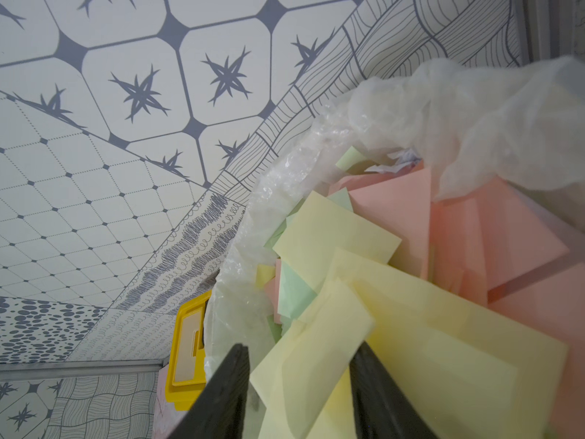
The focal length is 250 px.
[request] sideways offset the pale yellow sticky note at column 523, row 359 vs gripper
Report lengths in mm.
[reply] right 79 millimetres
